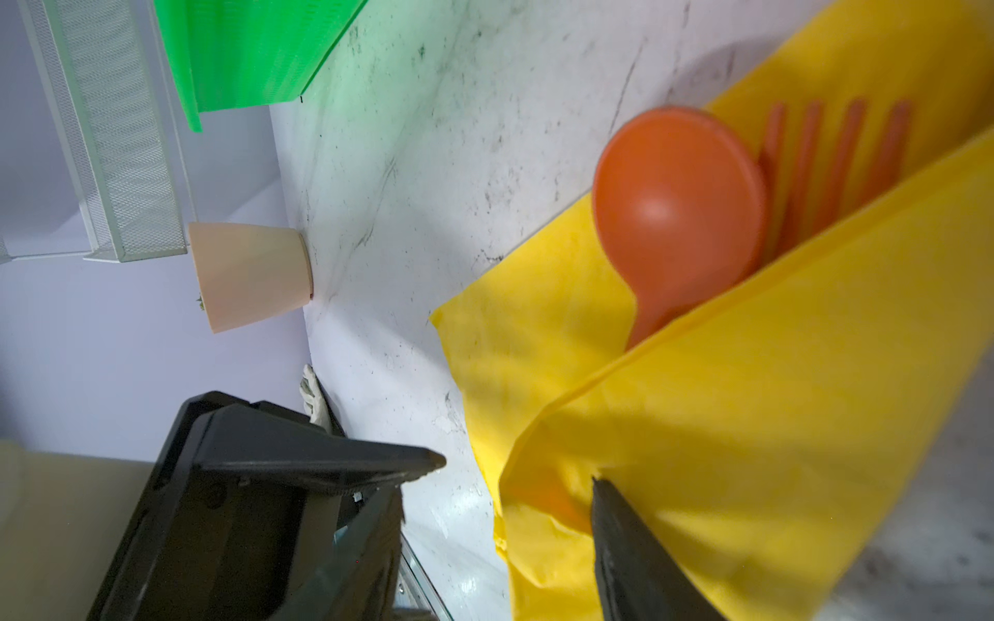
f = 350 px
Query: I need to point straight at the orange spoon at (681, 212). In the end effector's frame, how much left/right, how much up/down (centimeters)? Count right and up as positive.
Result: +4, +7
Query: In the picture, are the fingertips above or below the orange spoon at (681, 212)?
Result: below
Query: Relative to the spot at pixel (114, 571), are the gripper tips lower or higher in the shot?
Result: higher
